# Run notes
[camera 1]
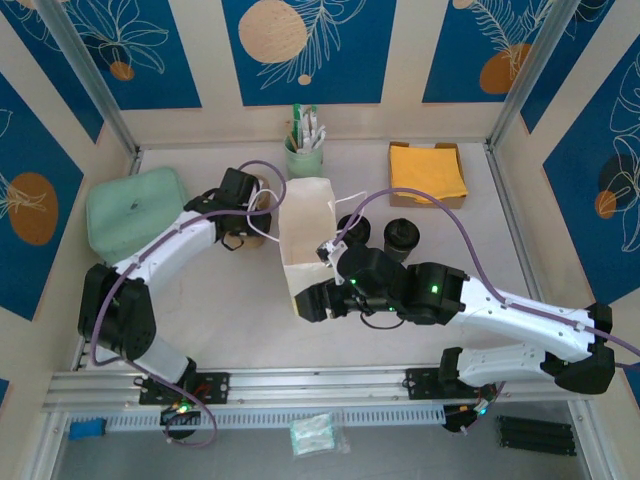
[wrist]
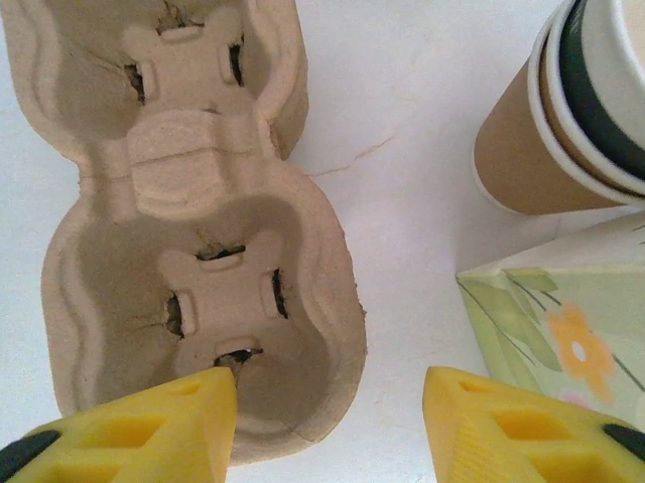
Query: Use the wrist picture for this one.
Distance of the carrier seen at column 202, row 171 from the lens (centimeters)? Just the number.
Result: 13.6
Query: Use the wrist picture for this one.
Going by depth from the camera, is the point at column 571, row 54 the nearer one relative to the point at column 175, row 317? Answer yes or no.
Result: Yes
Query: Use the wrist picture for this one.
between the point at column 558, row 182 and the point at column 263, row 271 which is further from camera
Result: point at column 263, row 271
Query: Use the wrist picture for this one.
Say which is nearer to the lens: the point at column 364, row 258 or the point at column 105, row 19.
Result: point at column 105, row 19
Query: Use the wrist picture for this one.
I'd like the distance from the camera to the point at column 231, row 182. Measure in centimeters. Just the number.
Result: 13.7
